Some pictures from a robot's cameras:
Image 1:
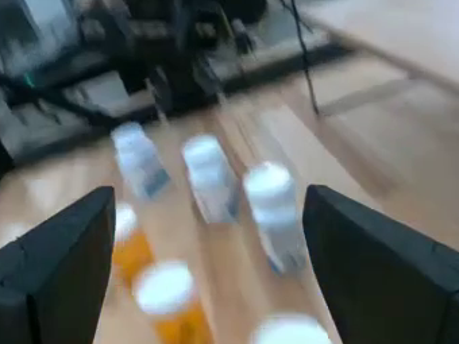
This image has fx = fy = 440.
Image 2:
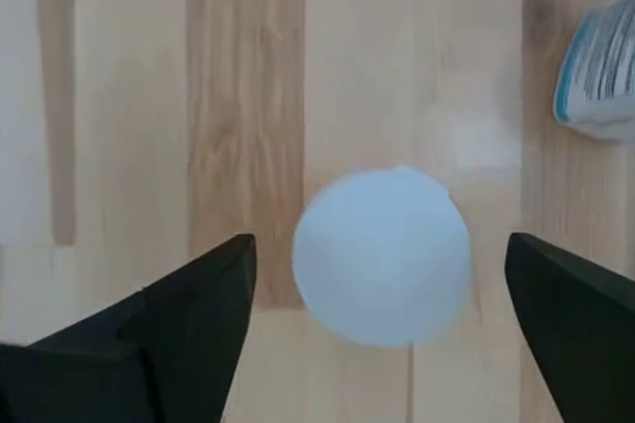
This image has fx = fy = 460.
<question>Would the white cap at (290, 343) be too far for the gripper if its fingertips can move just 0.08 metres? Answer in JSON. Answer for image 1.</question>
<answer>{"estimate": true}</answer>
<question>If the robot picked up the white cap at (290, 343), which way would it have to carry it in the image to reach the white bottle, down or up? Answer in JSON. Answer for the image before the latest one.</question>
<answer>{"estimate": "up"}</answer>
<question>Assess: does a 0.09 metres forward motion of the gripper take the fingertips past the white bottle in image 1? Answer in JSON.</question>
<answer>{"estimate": false}</answer>
